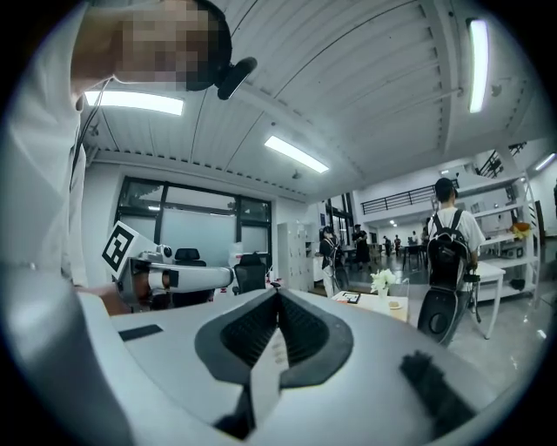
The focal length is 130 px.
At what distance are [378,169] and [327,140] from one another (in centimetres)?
171.7

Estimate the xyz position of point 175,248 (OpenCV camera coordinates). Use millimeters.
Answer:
(-2054, 488, 2124)

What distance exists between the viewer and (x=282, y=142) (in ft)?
4.79

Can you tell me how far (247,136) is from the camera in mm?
1727

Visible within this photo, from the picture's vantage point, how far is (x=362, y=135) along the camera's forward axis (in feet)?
5.50

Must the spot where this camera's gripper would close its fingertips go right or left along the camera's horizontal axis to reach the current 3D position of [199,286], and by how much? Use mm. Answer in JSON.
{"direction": "left", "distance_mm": 88}

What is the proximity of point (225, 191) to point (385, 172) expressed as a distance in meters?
3.79

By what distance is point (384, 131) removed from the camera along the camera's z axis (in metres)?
1.50

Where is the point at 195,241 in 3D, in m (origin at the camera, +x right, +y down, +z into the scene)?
(-1.751, 0.371, 2.394)

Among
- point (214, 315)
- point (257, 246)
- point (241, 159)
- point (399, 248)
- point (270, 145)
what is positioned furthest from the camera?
point (399, 248)

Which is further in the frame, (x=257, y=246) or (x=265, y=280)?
(x=257, y=246)

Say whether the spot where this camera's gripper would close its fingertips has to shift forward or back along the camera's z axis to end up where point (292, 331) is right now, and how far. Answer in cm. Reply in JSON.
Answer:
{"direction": "back", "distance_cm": 2.3}

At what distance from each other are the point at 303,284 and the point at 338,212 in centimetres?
306.9

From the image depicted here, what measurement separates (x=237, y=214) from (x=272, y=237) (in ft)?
3.56

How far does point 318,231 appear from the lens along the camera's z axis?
3.89 m

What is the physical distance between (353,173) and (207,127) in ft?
9.31

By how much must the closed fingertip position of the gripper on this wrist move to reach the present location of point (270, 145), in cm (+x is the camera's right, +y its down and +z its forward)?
(-12.7, -103.5, 138.5)

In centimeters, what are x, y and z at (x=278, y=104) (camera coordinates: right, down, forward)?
(-2.5, -142.3, 124.2)

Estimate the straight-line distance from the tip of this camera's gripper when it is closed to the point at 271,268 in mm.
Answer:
3321

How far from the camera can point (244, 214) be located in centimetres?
316.7

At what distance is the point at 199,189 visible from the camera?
2593 mm

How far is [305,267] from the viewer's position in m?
3.17

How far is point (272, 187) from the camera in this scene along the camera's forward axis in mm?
3337

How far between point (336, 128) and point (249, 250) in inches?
118.46

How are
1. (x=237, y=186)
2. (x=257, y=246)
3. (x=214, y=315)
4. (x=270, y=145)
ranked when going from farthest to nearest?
(x=257, y=246), (x=237, y=186), (x=270, y=145), (x=214, y=315)

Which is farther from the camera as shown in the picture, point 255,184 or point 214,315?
point 255,184

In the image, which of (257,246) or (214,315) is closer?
(214,315)
